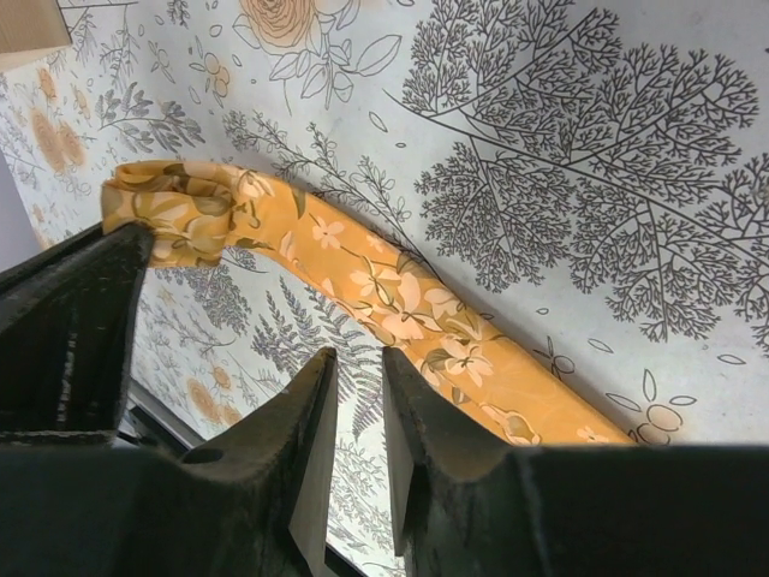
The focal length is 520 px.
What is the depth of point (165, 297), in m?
0.36
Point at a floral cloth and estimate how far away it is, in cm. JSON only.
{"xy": [209, 204], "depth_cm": 21.0}
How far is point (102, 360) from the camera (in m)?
0.20
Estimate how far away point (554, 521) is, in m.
0.03
